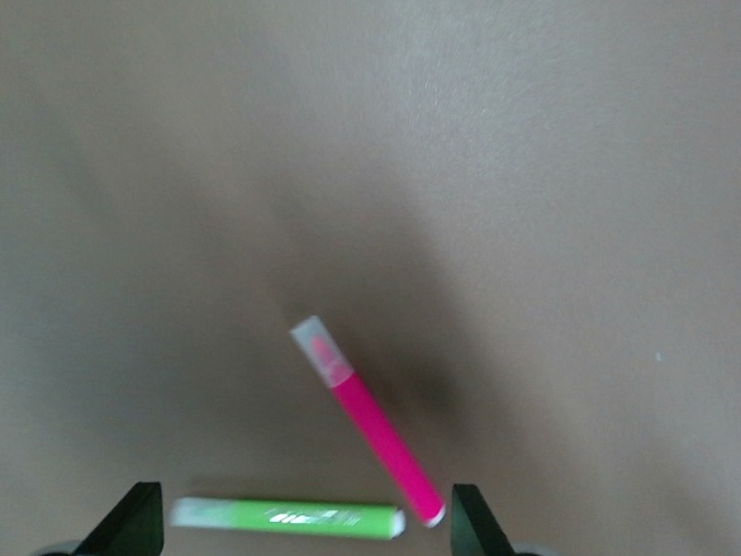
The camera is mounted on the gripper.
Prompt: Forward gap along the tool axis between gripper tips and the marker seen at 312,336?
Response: Around 86 mm forward.

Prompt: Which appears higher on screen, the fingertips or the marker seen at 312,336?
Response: The marker seen at 312,336 is higher in the picture.

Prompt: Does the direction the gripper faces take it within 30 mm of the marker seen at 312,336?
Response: no

